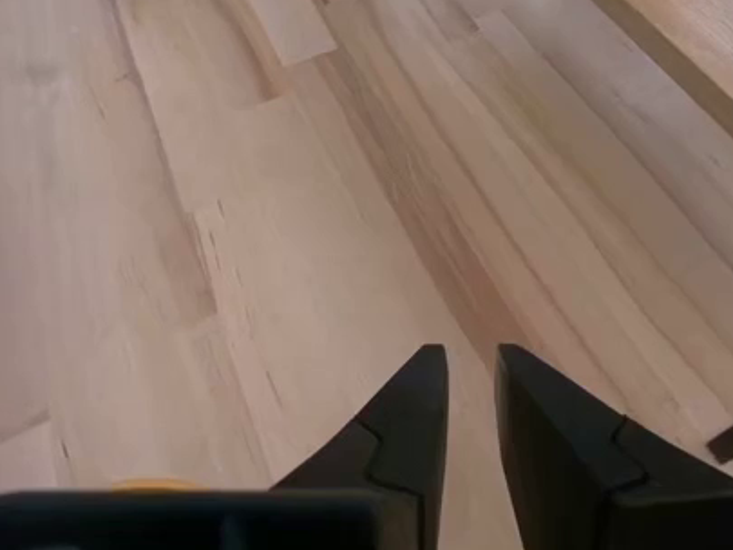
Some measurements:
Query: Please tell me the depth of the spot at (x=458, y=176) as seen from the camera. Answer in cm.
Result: 35.4 cm.
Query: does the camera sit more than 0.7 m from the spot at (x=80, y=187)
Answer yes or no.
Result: No.
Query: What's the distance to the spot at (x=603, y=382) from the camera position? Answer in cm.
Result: 28.2 cm.
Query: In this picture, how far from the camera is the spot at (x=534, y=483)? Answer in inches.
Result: 3.3 in.
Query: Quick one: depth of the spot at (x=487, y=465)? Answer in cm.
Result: 27.2 cm.
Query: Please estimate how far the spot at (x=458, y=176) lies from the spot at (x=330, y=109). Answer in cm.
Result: 10.2 cm.
